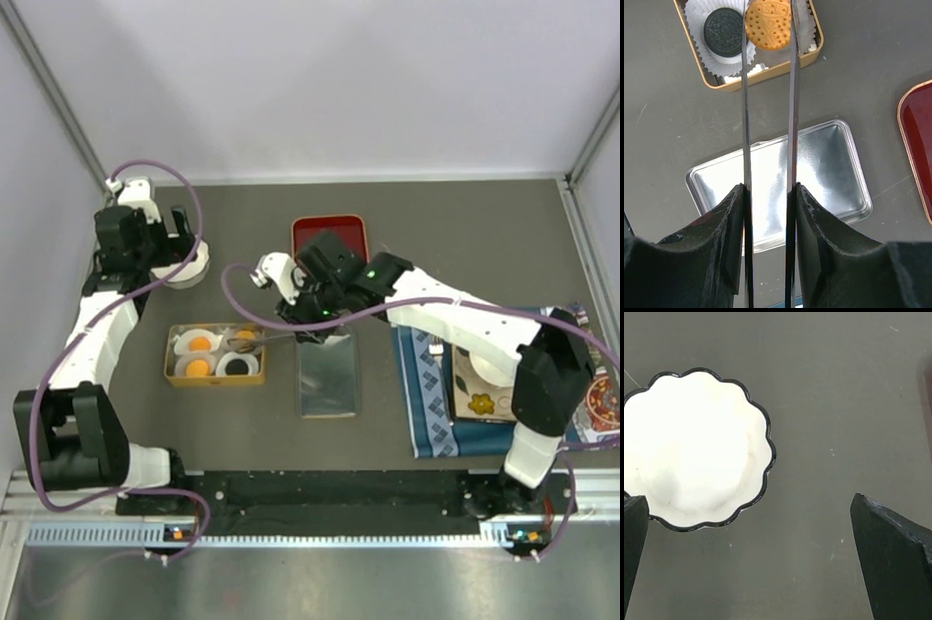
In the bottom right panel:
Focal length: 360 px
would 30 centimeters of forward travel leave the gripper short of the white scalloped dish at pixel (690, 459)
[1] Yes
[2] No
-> 2
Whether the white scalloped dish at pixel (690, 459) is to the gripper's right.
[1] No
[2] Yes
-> 1
